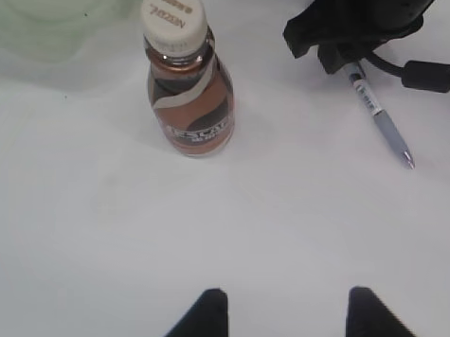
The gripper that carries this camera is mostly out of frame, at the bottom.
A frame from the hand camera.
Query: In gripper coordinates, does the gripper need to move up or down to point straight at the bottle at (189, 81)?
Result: up
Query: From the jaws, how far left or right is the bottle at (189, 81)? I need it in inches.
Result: left 2.2 in
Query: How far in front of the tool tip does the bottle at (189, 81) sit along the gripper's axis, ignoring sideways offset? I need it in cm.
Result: approx. 17.7 cm
